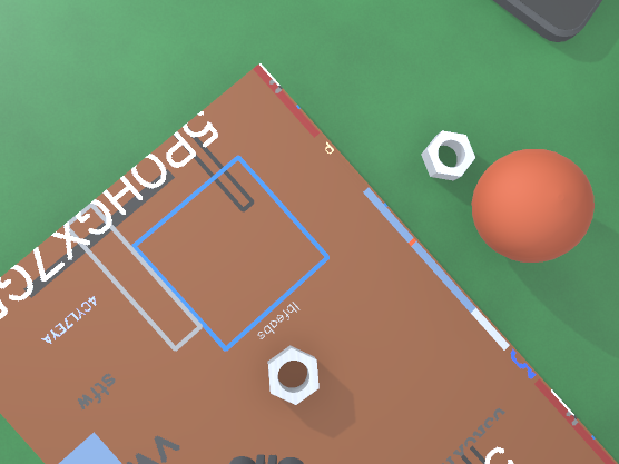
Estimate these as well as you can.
Input: Depth reading at the ball at (532, 205)? A rough figure will do.
Output: 18 cm.
Input: How far is the nut at (295, 392) from me, looking through this camera? A rough figure will do.
Output: 18 cm.
Input: What distance is the book at (237, 283) from the camera at? A rough figure will do.
Output: 19 cm.
Input: What's the z-distance of the surface at (408, 161) from the camera? A rough figure will do.
Output: 22 cm.
Input: the surface at (556, 333) or the surface at (111, 438) nearer to camera
Output: The surface at (111, 438).
Input: Less than 30 cm between the lens and the surface at (1, 10)?
Output: Yes.
Input: What's the z-distance of the surface at (136, 258) from the camera? A rough figure will do.
Output: 19 cm.
